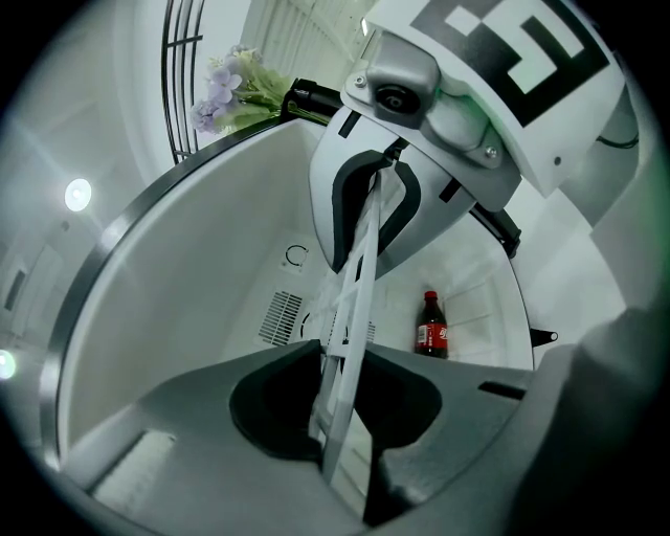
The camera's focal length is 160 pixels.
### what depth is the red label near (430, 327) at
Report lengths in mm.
272 mm

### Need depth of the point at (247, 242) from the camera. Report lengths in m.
0.174 m

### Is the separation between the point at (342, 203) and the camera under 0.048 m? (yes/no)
No

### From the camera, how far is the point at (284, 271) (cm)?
28.1 cm

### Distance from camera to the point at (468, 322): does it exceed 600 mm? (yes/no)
No

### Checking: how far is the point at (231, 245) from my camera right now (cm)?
14.0 cm

